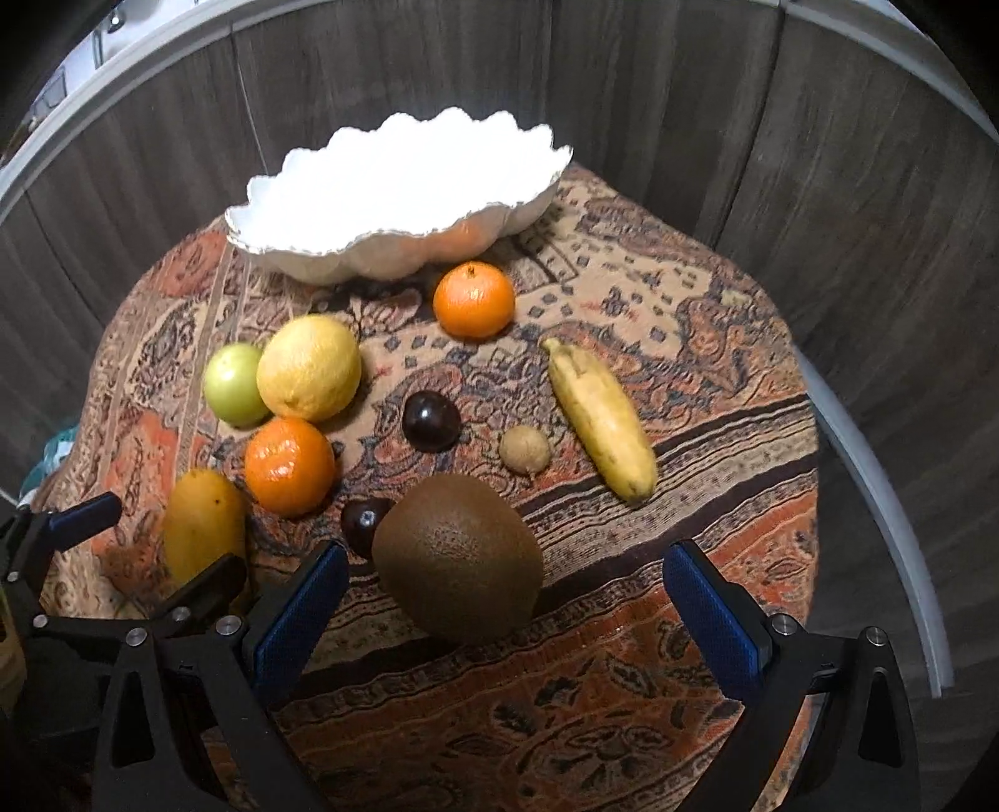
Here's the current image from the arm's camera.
Which would leave more of the scene visible when the robot holds it up to its camera, the small brown fruit at (x=526, y=450) or the kiwi? -> The small brown fruit
If each were laid down on its own shelf, which would need the shorter shelf, the small brown fruit at (x=526, y=450) or the kiwi? -> The small brown fruit
